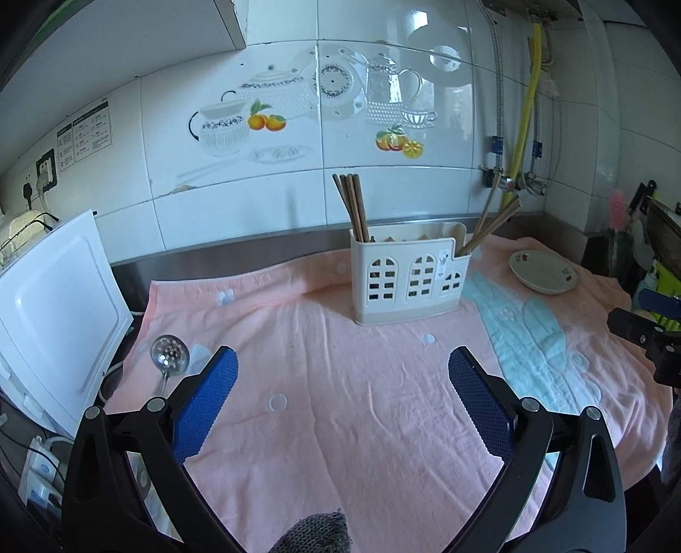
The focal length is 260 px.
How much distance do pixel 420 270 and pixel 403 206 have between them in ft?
0.63

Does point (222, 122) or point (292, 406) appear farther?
point (222, 122)

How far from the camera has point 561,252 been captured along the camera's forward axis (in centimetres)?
54.9

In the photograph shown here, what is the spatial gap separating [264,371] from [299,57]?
50.3 cm

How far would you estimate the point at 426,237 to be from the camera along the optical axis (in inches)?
16.31

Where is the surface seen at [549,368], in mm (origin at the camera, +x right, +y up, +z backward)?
(316, -143, -291)

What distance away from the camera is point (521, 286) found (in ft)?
1.59

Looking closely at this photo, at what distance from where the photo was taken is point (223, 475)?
19.6 cm

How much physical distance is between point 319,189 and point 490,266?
1.390 feet

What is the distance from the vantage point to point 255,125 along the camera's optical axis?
0.37m

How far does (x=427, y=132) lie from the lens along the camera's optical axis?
44.4 cm

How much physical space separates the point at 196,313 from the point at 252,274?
0.441 feet

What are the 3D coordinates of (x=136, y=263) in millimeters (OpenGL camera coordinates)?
(-419, 24, -411)

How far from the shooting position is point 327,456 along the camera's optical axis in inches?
9.00

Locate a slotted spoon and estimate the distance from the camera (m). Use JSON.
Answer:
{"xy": [170, 356], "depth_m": 0.312}

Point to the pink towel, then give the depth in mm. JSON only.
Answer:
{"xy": [323, 383], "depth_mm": 318}

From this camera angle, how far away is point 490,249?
0.56 m

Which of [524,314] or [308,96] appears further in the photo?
[524,314]

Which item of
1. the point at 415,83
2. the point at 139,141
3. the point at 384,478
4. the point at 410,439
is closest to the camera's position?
the point at 384,478

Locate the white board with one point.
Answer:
(55, 314)
